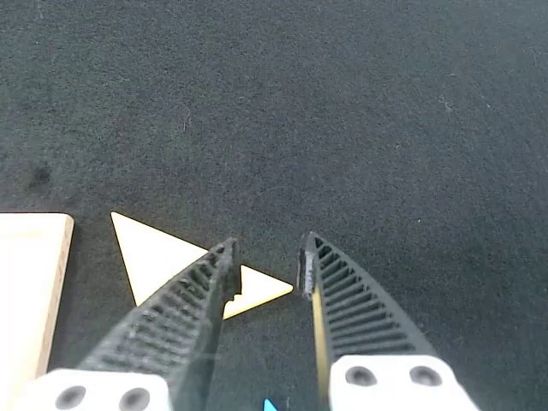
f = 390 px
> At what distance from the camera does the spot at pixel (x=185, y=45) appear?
That's 25.8 centimeters.
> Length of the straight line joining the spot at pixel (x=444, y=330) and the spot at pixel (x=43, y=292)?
It comes to 18.9 centimeters.
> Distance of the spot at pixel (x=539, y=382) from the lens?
Depth: 18.0 centimeters.
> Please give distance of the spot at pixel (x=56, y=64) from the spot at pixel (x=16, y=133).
Around 5.3 centimeters.
